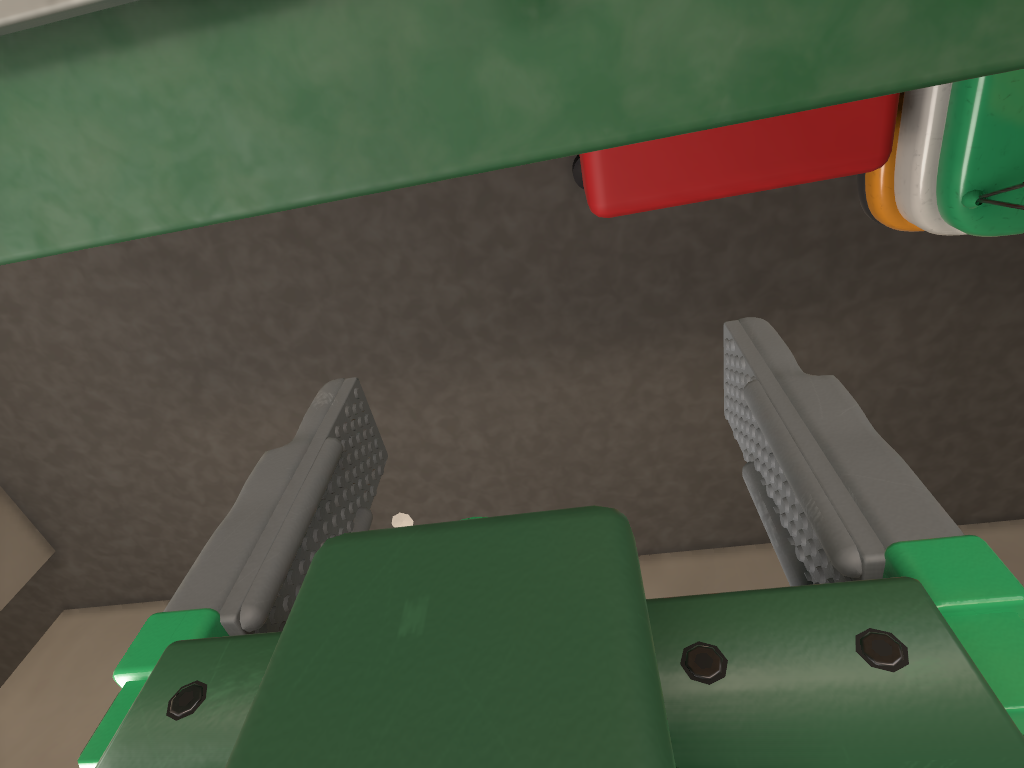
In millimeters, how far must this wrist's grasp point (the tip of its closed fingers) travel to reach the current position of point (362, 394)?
48

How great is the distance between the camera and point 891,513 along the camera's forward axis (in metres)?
0.09

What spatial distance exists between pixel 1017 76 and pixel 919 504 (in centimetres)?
103.5

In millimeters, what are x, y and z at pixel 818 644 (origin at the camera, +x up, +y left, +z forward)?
(-27, -32, 62)

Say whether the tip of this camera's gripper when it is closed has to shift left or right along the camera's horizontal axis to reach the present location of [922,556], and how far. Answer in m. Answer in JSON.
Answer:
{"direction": "right", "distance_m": 0.046}

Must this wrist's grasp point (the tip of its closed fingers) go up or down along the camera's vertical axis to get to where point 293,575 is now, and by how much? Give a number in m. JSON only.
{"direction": "down", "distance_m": 0.034}

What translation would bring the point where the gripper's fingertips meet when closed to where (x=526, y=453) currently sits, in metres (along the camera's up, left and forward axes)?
(-0.181, -0.030, 1.397)

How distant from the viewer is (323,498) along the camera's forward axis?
0.13 meters

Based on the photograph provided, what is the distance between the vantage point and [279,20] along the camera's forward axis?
0.42 meters

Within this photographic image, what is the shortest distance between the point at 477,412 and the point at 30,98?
1.12m

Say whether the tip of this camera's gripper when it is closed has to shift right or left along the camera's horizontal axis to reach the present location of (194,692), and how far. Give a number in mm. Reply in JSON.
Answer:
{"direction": "left", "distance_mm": 47}

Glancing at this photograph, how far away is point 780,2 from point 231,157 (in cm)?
42.0

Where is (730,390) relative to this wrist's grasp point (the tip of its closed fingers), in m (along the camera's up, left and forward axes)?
(0.001, -0.046, -0.014)

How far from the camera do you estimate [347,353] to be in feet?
4.66

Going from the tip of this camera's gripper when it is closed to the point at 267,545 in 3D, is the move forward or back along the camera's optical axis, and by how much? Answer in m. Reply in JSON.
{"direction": "back", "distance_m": 0.051}

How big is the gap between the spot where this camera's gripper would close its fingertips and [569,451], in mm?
1405

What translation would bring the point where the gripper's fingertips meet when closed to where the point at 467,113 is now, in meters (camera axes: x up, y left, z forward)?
(0.207, 0.042, 0.286)

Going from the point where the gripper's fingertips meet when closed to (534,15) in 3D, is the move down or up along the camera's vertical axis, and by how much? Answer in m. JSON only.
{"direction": "up", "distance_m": 0.259}

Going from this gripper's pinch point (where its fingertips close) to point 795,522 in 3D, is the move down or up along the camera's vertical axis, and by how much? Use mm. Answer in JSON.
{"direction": "down", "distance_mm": 23}

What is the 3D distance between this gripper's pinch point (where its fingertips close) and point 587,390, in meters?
1.30
